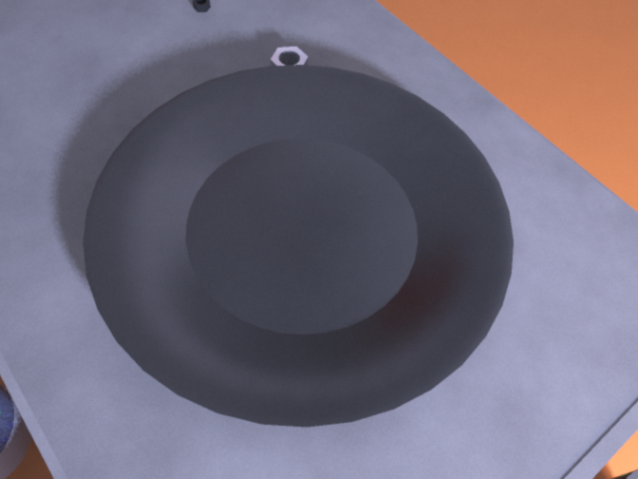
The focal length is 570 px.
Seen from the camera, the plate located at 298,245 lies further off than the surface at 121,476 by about 0.053 m.
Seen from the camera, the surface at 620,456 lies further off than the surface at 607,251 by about 0.230 m.
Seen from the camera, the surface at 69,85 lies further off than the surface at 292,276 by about 0.063 m.
